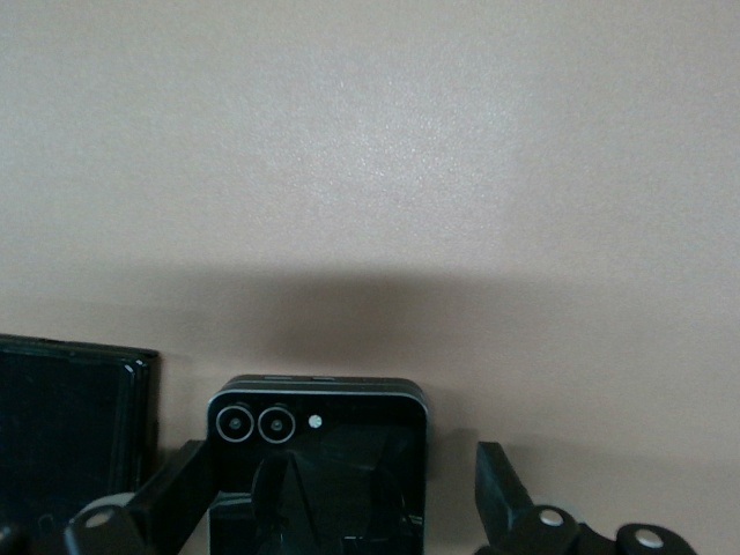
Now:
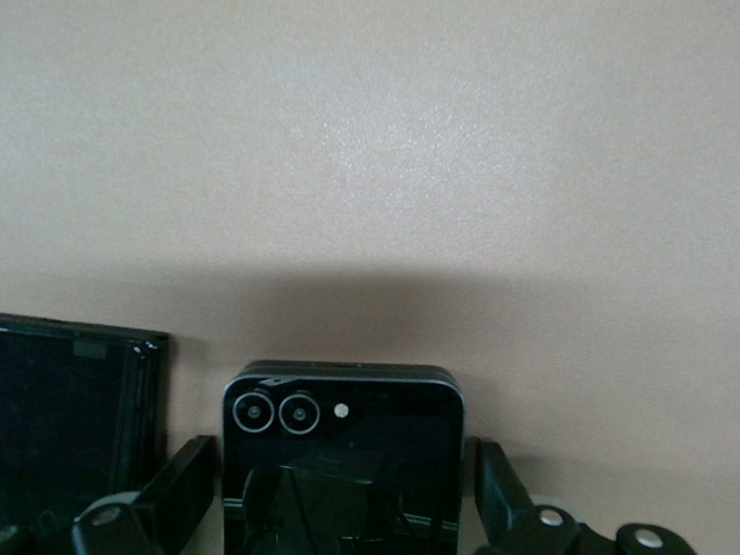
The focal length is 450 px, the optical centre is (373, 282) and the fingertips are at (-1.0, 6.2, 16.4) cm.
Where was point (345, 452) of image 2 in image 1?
[319, 459]
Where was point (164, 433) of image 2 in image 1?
[156, 443]
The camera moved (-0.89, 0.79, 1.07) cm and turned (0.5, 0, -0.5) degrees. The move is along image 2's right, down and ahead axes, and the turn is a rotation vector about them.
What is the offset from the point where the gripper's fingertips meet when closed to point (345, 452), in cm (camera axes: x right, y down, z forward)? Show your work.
In image 1: (319, 459)
Lens distortion: small
With the camera's turn undone = (319, 459) rotated by (-0.5, 0, 0.5) degrees = (317, 463)
Shift in x = 317 - 345 = -28 px
Pixels from centre = 317 - 373 = -56 px
Depth = (focal length * move right - pixels from centre * move ahead) / shift = (450 * (-0.89) - (-56) * 1.07) / (-28) = (-400.5 - (-59.92)) / (-28) = -340.58 / (-28) = 12.2 cm
Right of the camera = (x - centre x) * depth / focal length = (345 - 373) * 12.2 / 450 = -0.8 cm
Down from the camera = (y - centre y) * depth / focal length = (452 - 282) * 12.2 / 450 = 4.6 cm
Offset = (right, down, depth) - fingertips = (-0.8, 4.6, 12.2) - (-1.0, 6.2, 16.4) = (0.2, -1.6, -4.2) cm
Between the fingers? no
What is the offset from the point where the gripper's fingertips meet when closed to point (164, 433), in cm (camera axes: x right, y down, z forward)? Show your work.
In image 1: (156, 443)
Lens distortion: small
With the camera's turn undone = (156, 443) rotated by (-0.5, 0, 0.5) degrees = (154, 446)
Shift in y = 446 - 433 = 13 px
Pixels from centre = 446 - 282 = 164 px
Depth = (focal length * move down - pixels from centre * move ahead) / shift = (450 * 0.79 - 164 * 1.07) / 13 = (355.5 - 175.48) / 13 = 180.02 / 13 = 13.8 cm
Right of the camera = (x - centre x) * depth / focal length = (164 - 373) * 13.8 / 450 = -6.4 cm
Down from the camera = (y - centre y) * depth / focal length = (433 - 282) * 13.8 / 450 = 4.6 cm
Offset = (right, down, depth) - fingertips = (-6.4, 4.6, 13.8) - (-1.0, 6.2, 16.4) = (-5.4, -1.6, -2.6) cm
Between the fingers? no
